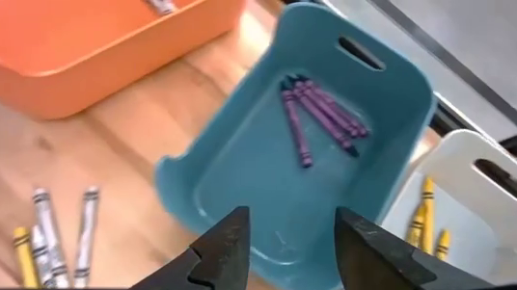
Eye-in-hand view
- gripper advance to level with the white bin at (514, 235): 14.6 cm
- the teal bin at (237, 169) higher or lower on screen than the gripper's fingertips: Higher
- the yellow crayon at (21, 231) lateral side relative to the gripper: Left
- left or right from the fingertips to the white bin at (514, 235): Right
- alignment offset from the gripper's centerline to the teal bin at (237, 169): 4.0 cm to the left; 4.1 cm down
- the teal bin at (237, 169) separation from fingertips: 18.0 cm
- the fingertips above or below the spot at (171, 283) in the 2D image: Above
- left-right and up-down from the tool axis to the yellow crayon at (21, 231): 20.3 cm to the left; 7.2 cm down
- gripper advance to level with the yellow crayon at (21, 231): 11.3 cm
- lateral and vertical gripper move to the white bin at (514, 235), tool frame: 20.9 cm to the right; 9.6 cm down
